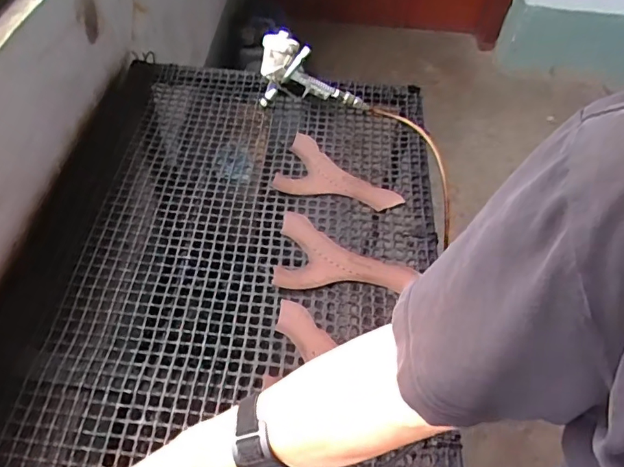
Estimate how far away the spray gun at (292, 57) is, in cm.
91.4
